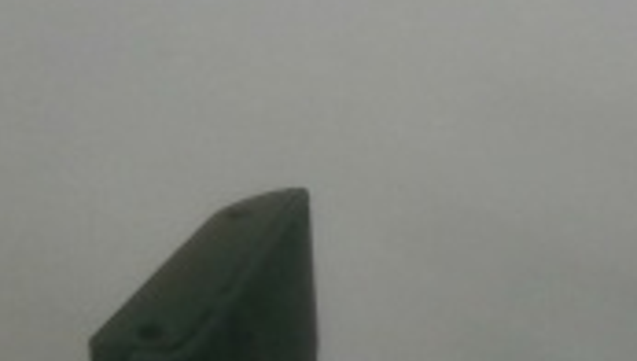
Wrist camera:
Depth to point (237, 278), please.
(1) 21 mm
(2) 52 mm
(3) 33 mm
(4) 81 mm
4
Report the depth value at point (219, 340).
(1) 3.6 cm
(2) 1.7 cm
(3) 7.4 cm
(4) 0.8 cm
3
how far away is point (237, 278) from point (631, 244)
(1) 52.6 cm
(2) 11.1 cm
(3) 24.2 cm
2
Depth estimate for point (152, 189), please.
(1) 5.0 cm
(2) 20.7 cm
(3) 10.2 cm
2
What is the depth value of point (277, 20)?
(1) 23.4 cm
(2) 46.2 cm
1
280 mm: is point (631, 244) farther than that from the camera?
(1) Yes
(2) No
2
